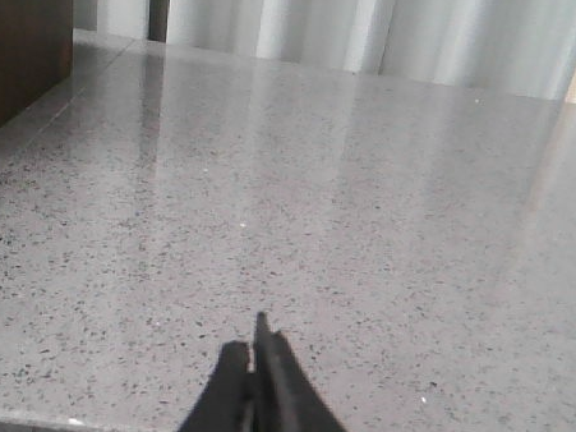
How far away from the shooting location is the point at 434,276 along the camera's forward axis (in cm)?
34.5

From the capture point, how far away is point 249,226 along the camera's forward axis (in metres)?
0.359

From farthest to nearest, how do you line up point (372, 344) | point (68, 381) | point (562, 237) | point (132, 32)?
point (132, 32)
point (562, 237)
point (372, 344)
point (68, 381)

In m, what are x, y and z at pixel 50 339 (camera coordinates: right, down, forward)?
(-0.094, 0.049, 0.245)

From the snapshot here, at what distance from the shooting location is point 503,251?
390 mm

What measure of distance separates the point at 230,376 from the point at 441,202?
0.367m

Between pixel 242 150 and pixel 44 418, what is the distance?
289 millimetres

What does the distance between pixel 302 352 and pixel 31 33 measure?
33.3 centimetres

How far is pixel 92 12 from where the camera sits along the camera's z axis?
74.1 centimetres

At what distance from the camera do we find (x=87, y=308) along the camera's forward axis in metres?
0.266

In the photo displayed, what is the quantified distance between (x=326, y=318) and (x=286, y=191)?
0.462 ft

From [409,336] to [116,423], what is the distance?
138 mm

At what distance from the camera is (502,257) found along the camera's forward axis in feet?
1.253

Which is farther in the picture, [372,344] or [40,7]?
[40,7]

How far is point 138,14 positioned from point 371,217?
477 millimetres

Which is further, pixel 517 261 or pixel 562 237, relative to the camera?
pixel 562 237

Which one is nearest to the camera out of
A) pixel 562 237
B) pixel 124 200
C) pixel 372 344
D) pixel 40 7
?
pixel 372 344

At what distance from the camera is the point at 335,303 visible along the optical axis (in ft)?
0.998

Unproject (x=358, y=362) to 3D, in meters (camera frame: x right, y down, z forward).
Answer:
(0.029, 0.061, 0.267)

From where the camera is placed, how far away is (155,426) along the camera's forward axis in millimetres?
216

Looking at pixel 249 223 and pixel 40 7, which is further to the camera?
pixel 40 7

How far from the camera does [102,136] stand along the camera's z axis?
44.8 centimetres

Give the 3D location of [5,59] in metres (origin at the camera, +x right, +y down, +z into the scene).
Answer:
(-0.192, -0.106, 0.418)
